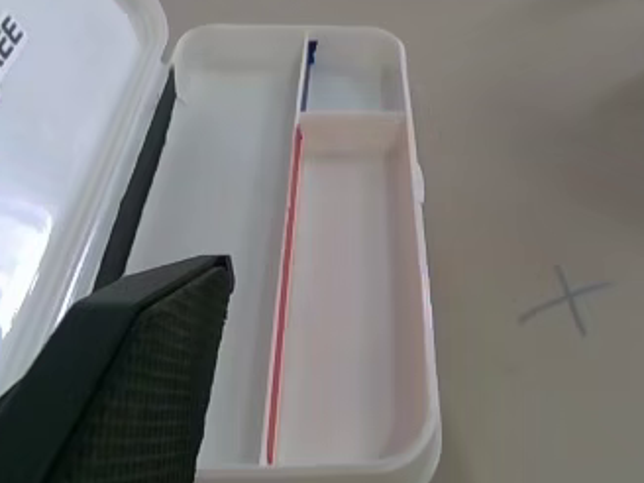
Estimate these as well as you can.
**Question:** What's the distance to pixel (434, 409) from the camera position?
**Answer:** around 17 cm

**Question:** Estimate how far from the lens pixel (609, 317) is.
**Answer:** around 22 cm

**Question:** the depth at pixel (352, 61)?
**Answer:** around 29 cm

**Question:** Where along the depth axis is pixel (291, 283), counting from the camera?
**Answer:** around 22 cm

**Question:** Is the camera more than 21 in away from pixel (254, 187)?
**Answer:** nope

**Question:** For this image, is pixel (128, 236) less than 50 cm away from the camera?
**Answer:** yep

